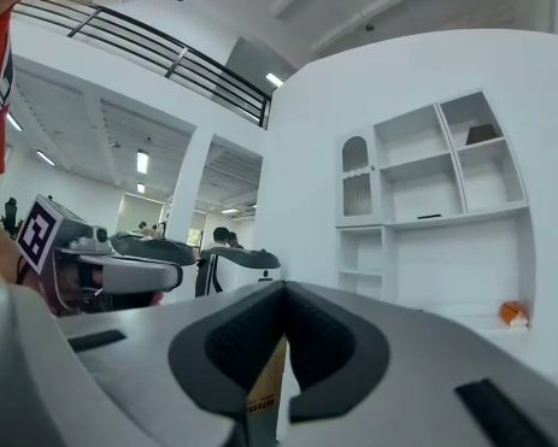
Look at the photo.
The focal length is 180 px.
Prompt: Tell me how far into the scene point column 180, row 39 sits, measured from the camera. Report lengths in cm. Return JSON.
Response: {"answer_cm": 142.6}

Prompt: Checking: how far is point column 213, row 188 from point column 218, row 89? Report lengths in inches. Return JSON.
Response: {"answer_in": 78.0}

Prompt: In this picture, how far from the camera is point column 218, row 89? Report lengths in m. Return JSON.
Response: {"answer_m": 1.862}

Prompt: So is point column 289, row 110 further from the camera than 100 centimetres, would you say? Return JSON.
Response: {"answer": true}

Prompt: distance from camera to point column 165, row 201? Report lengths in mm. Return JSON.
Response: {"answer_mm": 4300}

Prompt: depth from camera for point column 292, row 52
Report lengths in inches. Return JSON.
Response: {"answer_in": 92.0}

